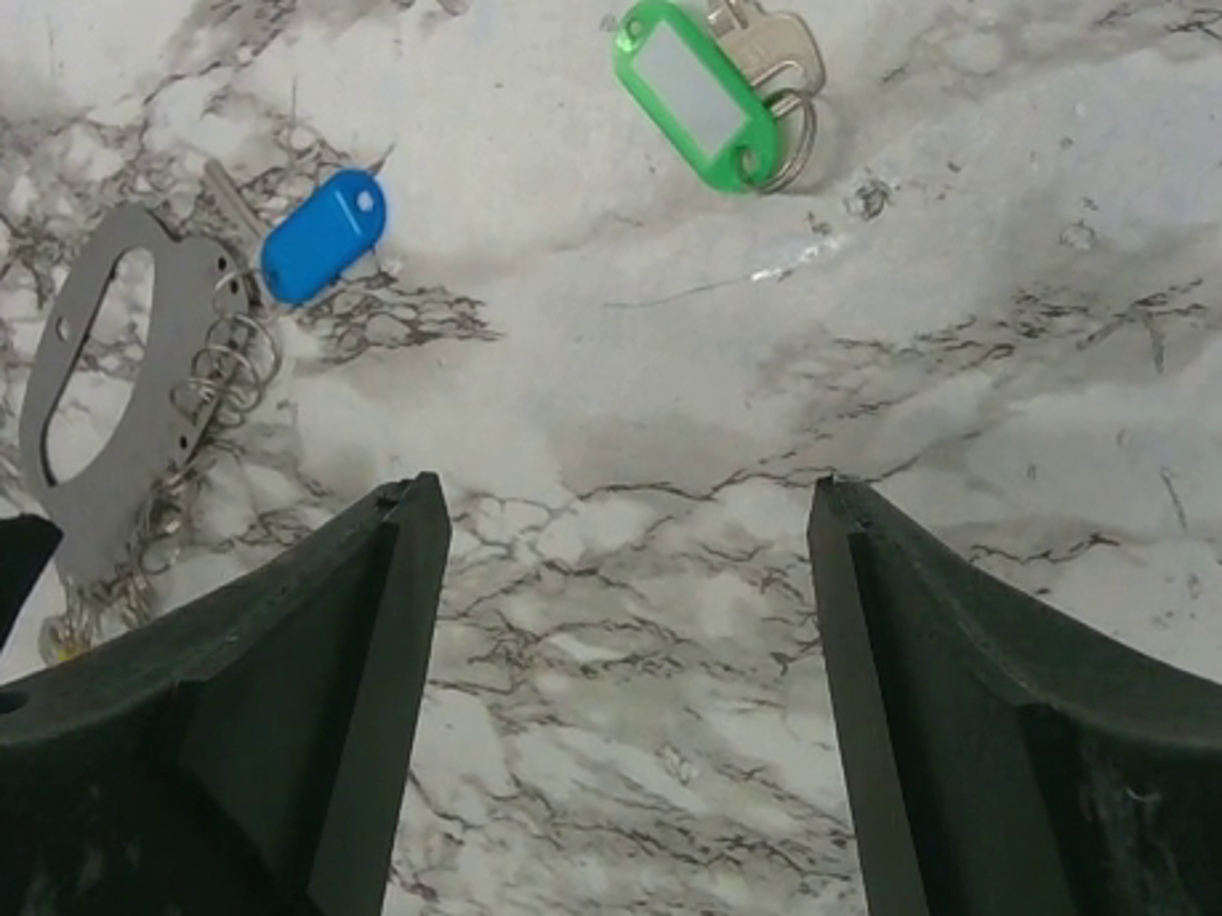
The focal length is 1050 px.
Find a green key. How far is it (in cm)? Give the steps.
Location: (674, 70)
Opposite edges: (629, 14), (765, 181)
Apparent size = √((765 − 629)² + (181 − 14)²) = 215 px
True size ≈ 4.9 cm
Distance from the camera = focal length × true size / apparent size = 1050 × 4.9 / 215 = 23.9 cm
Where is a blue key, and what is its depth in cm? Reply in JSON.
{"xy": [339, 222], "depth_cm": 28.4}
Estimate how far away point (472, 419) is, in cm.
27.5
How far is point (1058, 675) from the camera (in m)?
0.08
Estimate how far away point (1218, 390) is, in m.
0.19
